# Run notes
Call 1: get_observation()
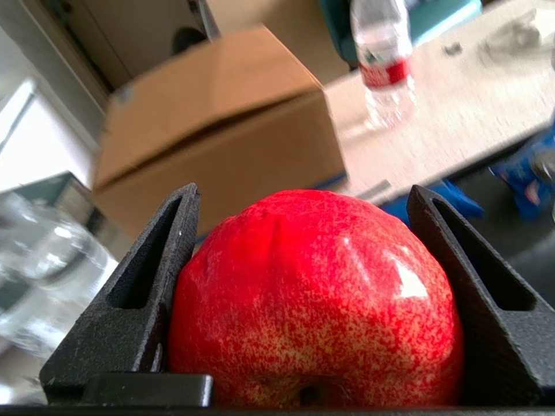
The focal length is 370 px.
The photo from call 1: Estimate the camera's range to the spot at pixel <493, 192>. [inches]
15.7
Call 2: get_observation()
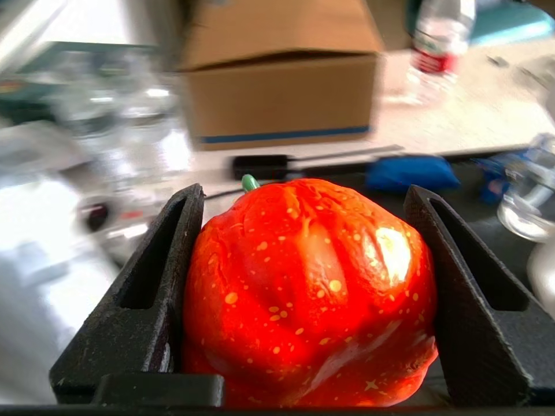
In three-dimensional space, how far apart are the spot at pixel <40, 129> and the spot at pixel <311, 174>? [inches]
17.8
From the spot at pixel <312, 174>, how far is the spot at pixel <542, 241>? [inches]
12.1
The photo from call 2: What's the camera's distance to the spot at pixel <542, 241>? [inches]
17.5
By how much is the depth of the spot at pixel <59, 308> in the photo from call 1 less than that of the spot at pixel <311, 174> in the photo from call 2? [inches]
5.6
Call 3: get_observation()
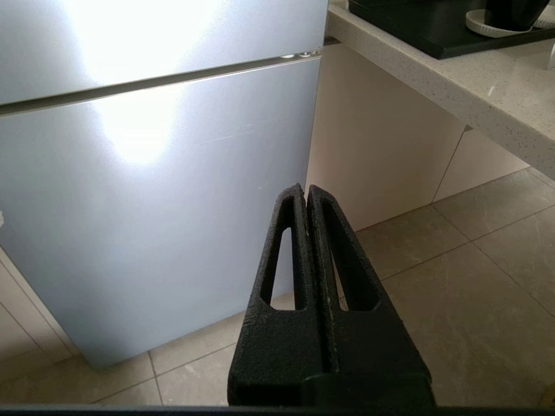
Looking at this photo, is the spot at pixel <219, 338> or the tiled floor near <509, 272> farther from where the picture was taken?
tiled floor near <509, 272>
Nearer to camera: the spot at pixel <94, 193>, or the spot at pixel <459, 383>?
spot at pixel <94, 193>
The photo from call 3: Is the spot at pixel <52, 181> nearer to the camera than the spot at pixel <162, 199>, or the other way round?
spot at pixel <52, 181>
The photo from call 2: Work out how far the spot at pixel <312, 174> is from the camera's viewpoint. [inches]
22.5
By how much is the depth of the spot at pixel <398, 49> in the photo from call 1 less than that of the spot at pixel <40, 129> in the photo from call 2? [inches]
6.4
